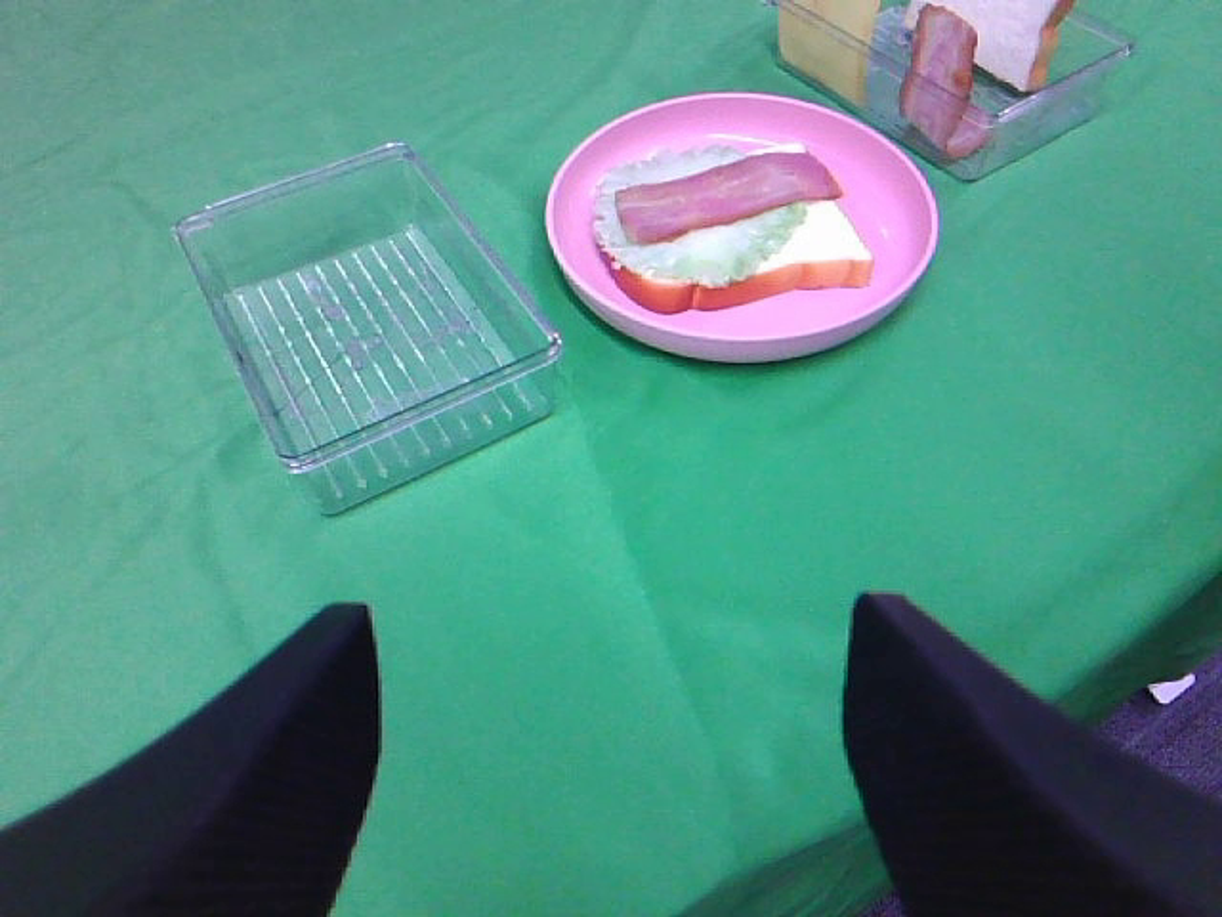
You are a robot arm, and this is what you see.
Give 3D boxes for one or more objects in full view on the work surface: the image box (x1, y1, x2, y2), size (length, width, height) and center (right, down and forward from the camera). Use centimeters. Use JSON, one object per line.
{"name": "clear plastic basket", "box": [176, 143, 561, 514], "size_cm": [18.9, 13.6, 5.0], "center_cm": [-12.3, -7.3, 47.4]}

